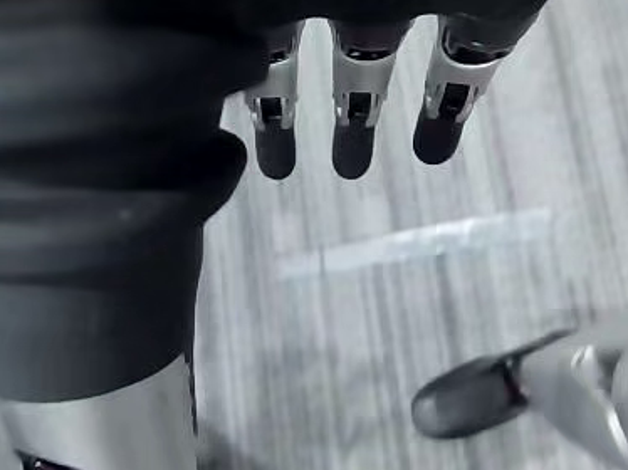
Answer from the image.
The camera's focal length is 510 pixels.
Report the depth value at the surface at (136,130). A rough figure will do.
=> Estimated at 0.05 m.
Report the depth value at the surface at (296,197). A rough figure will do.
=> Estimated at 0.64 m.
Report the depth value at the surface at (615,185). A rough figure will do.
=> Estimated at 0.55 m.
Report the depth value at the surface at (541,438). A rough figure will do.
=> Estimated at 0.50 m.
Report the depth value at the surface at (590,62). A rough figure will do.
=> Estimated at 0.58 m.
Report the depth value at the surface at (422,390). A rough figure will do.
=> Estimated at 0.54 m.
